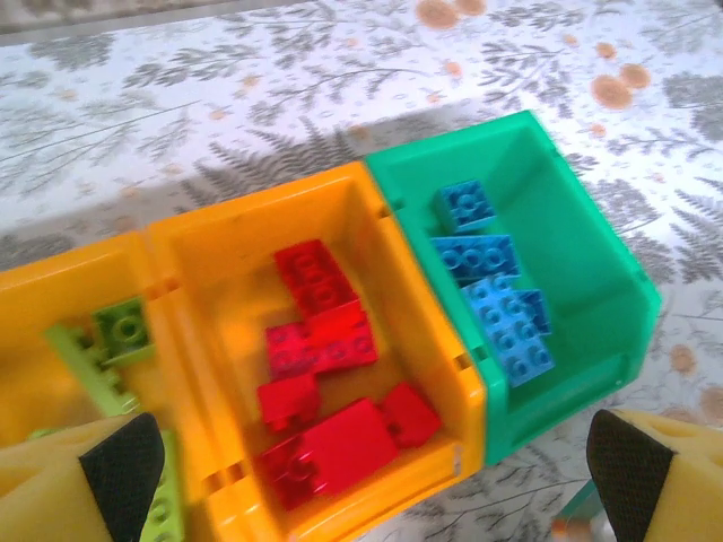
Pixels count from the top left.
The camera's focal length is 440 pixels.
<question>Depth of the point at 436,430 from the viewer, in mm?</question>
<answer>Close to 245 mm.</answer>
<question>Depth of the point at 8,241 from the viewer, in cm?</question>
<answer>I'd say 27.7 cm.</answer>
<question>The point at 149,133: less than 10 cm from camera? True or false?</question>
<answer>False</answer>
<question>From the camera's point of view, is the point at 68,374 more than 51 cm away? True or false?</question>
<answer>False</answer>
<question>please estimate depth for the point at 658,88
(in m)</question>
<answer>0.426 m or so.</answer>
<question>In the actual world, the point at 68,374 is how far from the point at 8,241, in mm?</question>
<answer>Roughly 100 mm.</answer>
